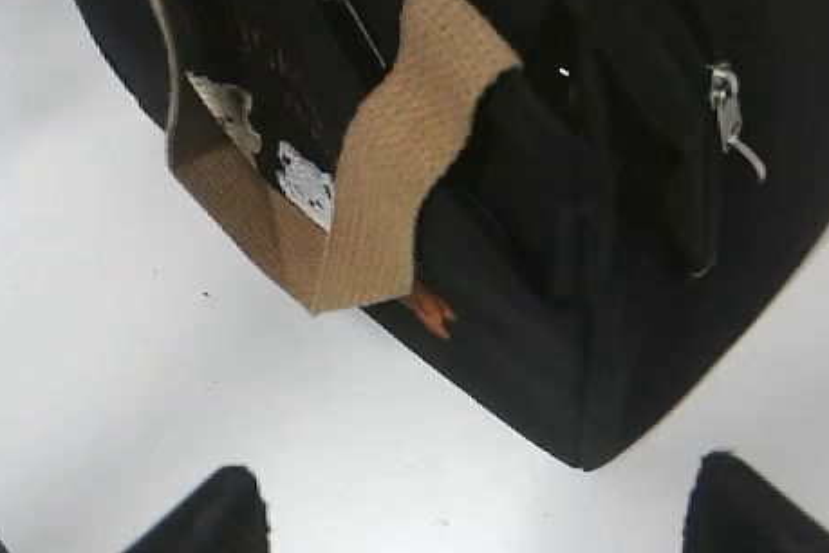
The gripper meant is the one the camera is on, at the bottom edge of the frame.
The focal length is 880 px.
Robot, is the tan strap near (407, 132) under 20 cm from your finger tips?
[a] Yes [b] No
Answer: [a]
